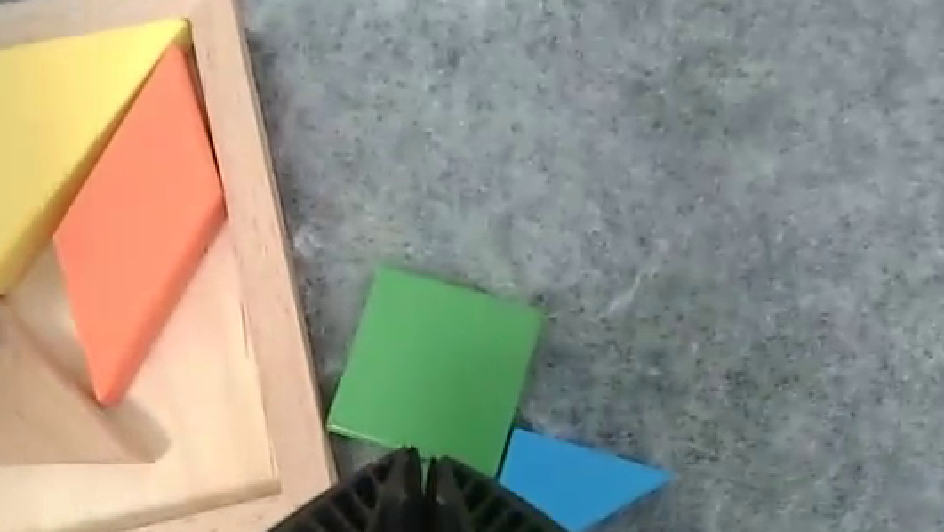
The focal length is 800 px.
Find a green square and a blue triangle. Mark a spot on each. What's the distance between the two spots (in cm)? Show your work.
Green square: at (434, 372), depth ≈ 16.2 cm
Blue triangle: at (578, 475), depth ≈ 16.1 cm
Difference in the image plane ≈ 3.6 cm
Depth difference = 16.2 - 16.1 = 0.1 cm
Straight-line distance = sqrt(difference in the image plane^2 + depth difference^2) = sqrt(3.6^2 + 0.1^2) = 3.6 cm
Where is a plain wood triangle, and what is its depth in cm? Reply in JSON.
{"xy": [61, 426], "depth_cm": 16.1}
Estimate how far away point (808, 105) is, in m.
0.185
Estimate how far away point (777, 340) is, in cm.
17.6
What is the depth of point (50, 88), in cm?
16.6
